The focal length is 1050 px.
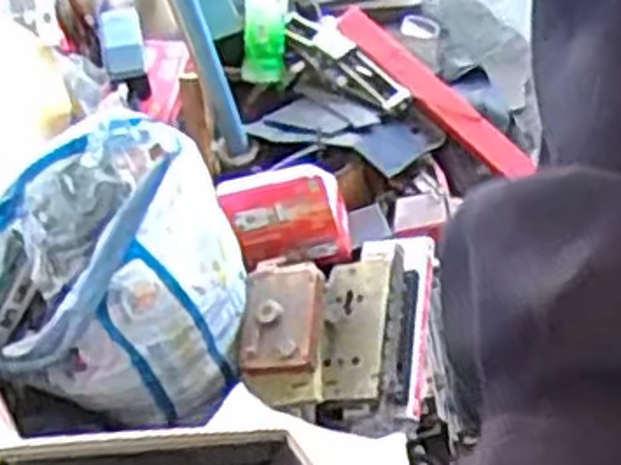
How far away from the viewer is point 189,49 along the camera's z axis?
4.554 ft

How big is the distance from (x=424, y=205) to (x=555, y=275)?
1.21 m

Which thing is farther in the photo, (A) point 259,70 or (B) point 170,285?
(A) point 259,70

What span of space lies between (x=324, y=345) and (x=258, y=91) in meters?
0.47

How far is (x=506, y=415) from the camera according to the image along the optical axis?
303mm

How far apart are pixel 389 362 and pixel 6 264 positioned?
0.44m

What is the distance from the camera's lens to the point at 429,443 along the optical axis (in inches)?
52.92

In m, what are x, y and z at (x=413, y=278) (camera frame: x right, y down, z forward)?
(0.131, 0.059, 1.325)

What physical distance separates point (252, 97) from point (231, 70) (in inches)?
1.90

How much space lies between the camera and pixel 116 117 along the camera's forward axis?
3.563ft

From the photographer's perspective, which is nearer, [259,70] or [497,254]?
[497,254]

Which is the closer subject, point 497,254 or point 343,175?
point 497,254

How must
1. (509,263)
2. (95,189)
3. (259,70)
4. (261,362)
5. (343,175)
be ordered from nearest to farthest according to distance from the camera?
(509,263), (95,189), (261,362), (343,175), (259,70)

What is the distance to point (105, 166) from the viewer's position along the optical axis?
1.12 meters

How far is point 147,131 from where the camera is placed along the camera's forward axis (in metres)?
1.08

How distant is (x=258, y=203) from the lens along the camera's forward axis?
51.76 inches

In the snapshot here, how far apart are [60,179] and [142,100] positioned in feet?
1.02

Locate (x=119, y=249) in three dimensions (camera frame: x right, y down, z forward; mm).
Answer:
(-179, 16, 1053)

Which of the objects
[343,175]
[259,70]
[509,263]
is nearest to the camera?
[509,263]

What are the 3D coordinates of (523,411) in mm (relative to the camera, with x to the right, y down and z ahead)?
(61, 52, 295)

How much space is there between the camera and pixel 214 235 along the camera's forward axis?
45.97 inches

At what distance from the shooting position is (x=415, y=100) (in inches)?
60.76

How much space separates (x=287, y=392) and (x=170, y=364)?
14.1cm
